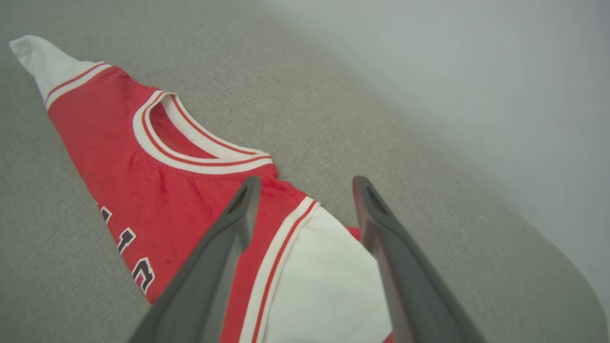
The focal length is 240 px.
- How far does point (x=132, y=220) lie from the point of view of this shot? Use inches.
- 8.1 in.
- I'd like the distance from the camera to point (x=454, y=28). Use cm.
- 38.4 cm.
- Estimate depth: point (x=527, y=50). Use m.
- 0.339 m.
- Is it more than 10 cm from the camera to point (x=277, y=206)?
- Yep.
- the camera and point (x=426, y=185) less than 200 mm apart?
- Nope.
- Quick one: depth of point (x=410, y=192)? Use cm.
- 29.9 cm.
